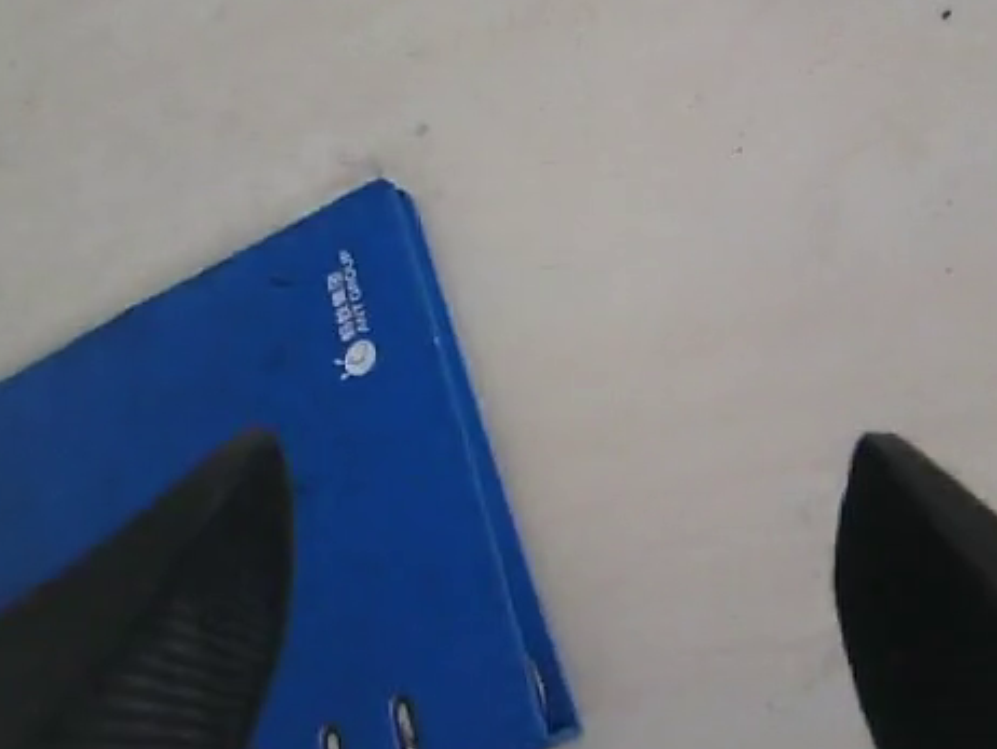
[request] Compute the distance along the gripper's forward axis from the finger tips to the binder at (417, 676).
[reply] 8.8 cm
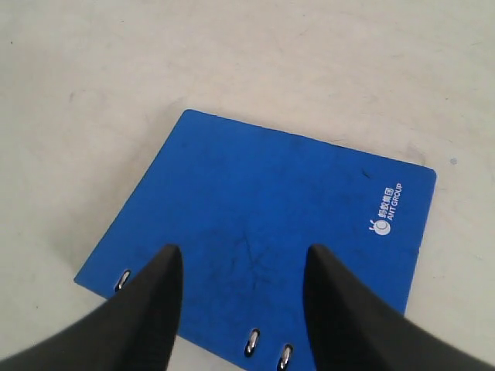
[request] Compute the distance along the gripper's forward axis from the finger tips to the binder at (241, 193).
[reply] 13.8 cm
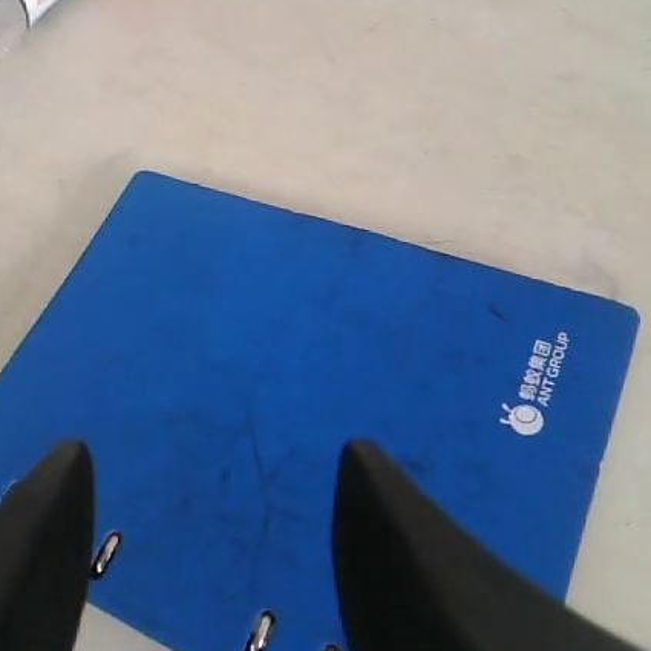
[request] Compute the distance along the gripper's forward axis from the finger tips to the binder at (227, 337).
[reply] 14.0 cm
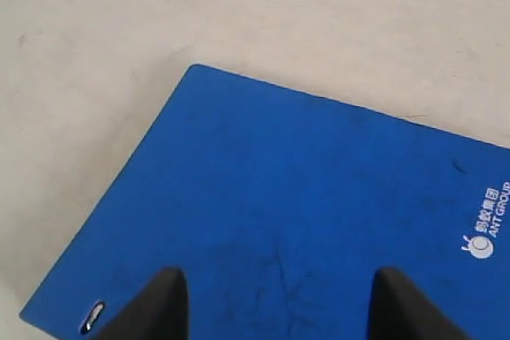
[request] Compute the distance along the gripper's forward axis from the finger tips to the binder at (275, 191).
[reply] 13.7 cm
